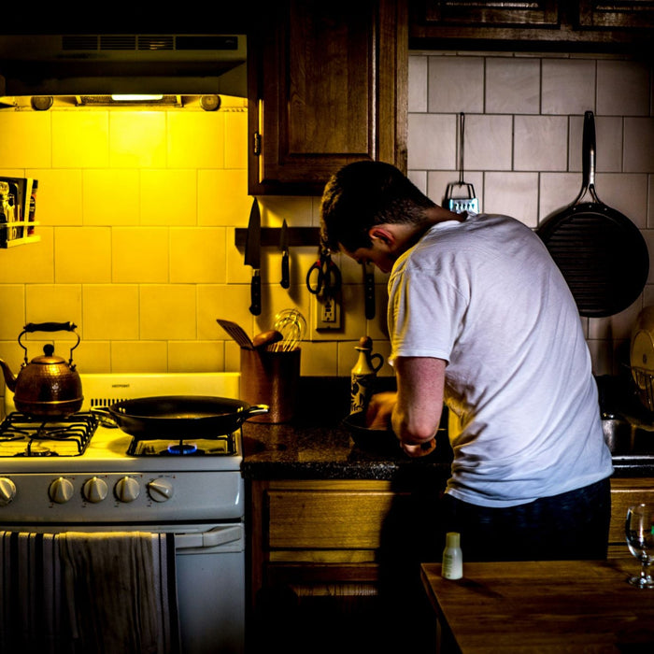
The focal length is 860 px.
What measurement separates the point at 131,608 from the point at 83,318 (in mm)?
1049

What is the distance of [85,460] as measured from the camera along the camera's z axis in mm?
2146

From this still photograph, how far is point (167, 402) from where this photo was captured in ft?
8.30

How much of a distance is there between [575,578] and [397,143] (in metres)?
1.41

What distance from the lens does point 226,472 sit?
7.05ft

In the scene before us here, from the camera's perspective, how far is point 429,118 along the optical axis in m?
2.78

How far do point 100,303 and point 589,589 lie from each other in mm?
1909

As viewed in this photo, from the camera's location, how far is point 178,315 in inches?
111

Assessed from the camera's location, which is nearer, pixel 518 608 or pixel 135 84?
pixel 518 608

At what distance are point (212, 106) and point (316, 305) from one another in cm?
70

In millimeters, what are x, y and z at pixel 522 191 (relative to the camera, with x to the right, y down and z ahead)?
(636, -439, 2809)

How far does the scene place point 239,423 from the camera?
227 centimetres

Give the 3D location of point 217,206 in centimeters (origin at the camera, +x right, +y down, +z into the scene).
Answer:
(-35, -39, 278)

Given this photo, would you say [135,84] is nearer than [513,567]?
No

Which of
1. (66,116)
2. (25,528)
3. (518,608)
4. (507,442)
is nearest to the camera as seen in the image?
(518,608)

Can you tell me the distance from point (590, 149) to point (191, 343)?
143 centimetres

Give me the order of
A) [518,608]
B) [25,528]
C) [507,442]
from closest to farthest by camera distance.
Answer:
[518,608] → [507,442] → [25,528]

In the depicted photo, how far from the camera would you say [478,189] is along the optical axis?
2805mm

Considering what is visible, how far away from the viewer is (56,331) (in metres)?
2.69

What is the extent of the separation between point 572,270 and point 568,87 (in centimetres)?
59

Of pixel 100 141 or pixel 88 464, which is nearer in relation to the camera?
pixel 88 464

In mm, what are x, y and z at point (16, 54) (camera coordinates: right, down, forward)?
(-829, -726, 2305)

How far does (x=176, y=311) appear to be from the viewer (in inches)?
111
